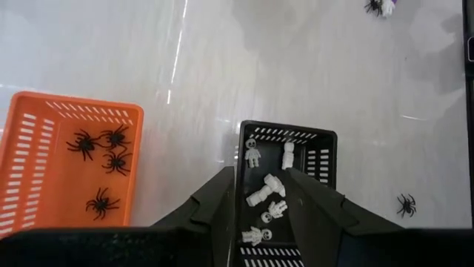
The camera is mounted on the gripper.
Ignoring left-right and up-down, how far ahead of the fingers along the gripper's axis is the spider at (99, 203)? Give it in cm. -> approximately 12.3 centimeters
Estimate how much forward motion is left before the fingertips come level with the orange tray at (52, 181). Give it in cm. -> approximately 12.5 centimeters
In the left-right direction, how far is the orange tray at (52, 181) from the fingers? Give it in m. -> 0.211 meters to the left
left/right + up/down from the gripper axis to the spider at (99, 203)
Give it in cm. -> 16.4 centimeters to the left, then 10.3 centimeters down
